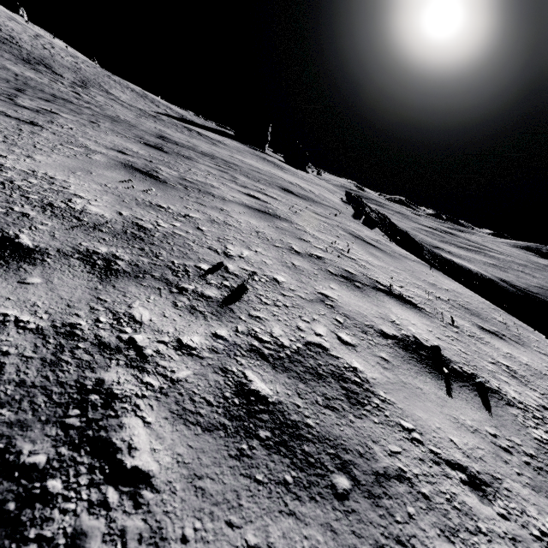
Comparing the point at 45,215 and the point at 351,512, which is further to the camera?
the point at 45,215

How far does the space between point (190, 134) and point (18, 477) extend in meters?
26.7

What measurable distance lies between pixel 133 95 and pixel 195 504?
1900 inches

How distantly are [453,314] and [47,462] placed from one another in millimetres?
3461

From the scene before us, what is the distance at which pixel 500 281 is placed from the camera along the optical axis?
6031 cm

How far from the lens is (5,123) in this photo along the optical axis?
3.59 meters

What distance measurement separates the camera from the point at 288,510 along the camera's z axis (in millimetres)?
663

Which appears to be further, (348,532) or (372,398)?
(372,398)

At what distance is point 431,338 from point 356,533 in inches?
60.0

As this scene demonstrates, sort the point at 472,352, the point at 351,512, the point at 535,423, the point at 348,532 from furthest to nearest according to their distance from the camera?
1. the point at 472,352
2. the point at 535,423
3. the point at 351,512
4. the point at 348,532

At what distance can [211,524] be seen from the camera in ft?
1.94

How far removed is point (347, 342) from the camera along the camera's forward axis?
1.46 m

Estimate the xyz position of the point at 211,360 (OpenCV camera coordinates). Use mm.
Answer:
(-232, 325, 1023)

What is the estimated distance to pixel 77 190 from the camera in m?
2.21

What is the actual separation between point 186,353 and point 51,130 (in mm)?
5174

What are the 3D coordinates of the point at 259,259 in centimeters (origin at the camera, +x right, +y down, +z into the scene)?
(-12, -12, 217)

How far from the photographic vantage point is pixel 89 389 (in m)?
0.77

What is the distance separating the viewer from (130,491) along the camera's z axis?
596 millimetres

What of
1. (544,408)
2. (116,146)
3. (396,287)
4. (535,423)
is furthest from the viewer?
(116,146)

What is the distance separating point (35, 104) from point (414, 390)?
1014 cm

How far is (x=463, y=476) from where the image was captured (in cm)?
93

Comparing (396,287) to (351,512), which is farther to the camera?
(396,287)

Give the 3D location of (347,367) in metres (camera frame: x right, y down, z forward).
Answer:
(0.34, 0.43, 1.26)
